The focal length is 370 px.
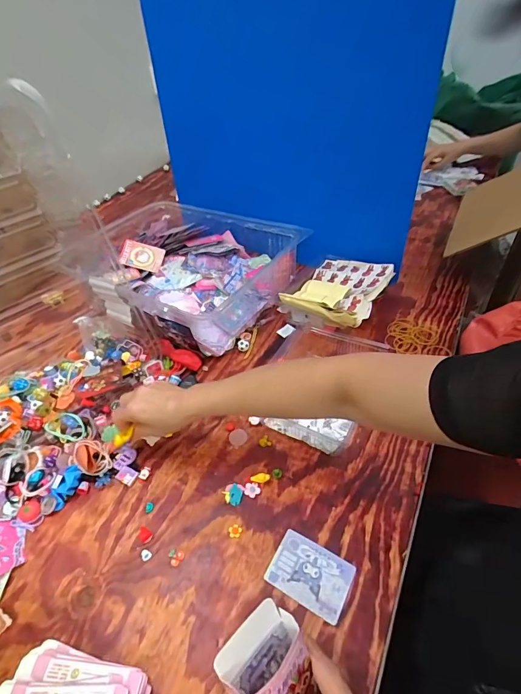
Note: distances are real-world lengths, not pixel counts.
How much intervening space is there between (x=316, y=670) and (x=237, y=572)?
0.138 m

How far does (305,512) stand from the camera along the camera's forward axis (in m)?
0.476

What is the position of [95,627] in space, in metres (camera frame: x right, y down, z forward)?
(-0.182, 0.309, 0.408)

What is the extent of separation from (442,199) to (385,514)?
37.16 inches

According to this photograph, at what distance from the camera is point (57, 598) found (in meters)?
0.430

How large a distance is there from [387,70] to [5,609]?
2.508 ft

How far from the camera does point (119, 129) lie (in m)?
1.427

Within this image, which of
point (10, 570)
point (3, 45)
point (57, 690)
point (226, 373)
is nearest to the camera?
point (57, 690)

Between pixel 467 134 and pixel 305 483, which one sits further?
pixel 467 134

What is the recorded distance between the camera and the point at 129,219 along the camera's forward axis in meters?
0.922

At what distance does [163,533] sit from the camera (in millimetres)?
471

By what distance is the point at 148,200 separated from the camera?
1410 millimetres

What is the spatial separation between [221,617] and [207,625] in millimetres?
16

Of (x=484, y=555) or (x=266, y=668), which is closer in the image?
(x=266, y=668)

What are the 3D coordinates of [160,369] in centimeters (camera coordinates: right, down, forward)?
(-17.9, 4.0, 66.1)

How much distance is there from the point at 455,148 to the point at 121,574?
4.630 feet

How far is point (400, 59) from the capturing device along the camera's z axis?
0.428m

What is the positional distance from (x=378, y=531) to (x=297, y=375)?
22.4 centimetres

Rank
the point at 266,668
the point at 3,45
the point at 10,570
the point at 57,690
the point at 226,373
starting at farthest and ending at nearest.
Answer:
1. the point at 3,45
2. the point at 226,373
3. the point at 10,570
4. the point at 57,690
5. the point at 266,668

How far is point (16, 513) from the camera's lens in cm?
50.0

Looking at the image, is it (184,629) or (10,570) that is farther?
(10,570)

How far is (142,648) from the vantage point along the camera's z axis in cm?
39.0

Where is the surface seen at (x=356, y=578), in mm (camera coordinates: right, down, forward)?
(109, 262, 419)
